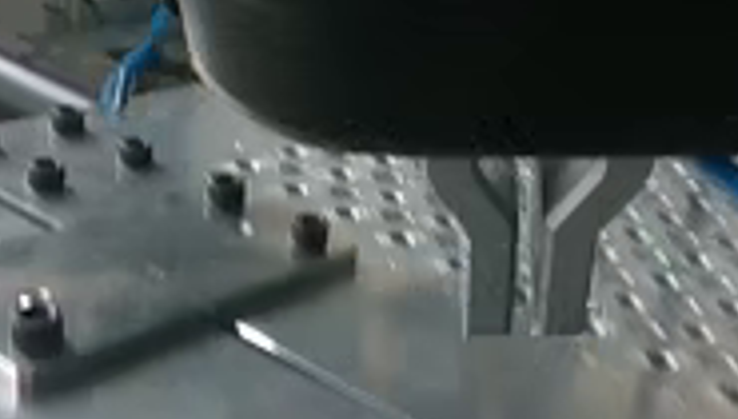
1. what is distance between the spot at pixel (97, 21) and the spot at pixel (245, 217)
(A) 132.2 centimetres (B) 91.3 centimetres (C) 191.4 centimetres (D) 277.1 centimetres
C
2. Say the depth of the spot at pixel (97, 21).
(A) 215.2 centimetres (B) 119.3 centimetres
A
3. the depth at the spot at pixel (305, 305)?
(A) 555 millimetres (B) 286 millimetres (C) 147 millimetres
B
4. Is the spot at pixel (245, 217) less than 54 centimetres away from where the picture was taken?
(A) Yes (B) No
A
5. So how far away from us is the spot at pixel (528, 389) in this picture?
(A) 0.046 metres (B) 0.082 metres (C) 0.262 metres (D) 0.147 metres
C
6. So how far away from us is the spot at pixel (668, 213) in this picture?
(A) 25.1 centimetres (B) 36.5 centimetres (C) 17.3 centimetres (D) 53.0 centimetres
B
